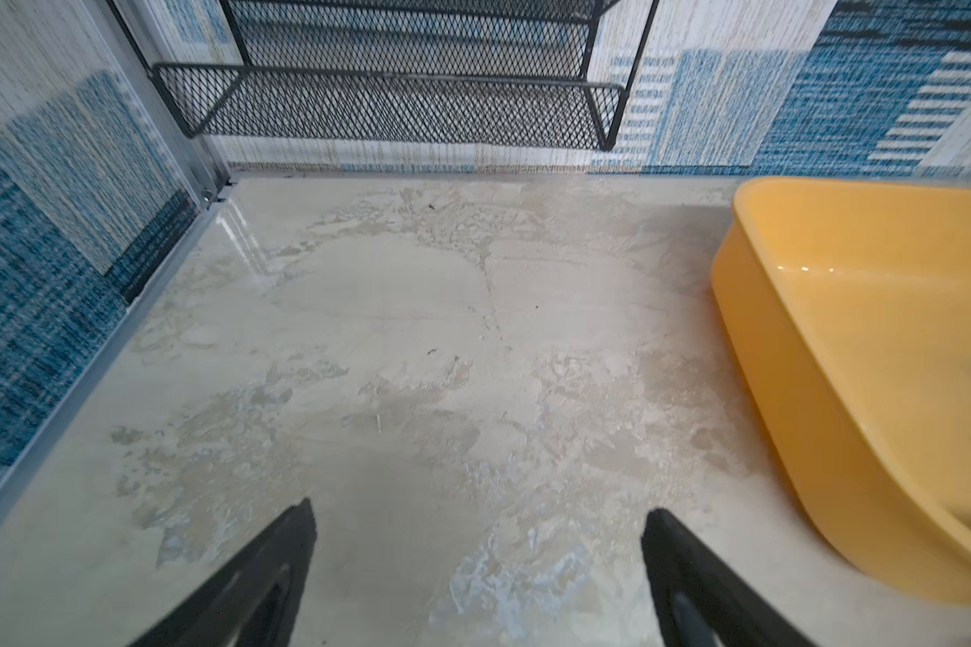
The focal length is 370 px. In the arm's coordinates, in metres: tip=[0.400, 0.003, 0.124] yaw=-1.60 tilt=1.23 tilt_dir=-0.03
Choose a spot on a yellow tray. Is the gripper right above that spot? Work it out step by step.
Yellow tray: at (771, 319)
Where the gripper would land: (480, 599)
Gap right in the image ≈ 0.164 m
Gap up in the image ≈ 0.114 m
Image right, in the arm's axes = (cos(yaw), sin(yaw)) = (cos(-1.60), sin(-1.60)) = (-0.029, -1.000)
Image up, in the arm's axes = (-sin(yaw), cos(yaw)) = (1.000, -0.029)
Move = gap right × image right + gap up × image up = 0.164 × (-0.029, -1.000) + 0.114 × (1.000, -0.029) = (0.109, -0.167) m
Target = tip + move = (0.400, 0.003) + (0.109, -0.167) = (0.509, -0.164) m
Length of the move = √(0.109² + (-0.167)²) = 0.199 m
Lined up (within 0.02 m)? 0.199 ≥ 0.02, so no
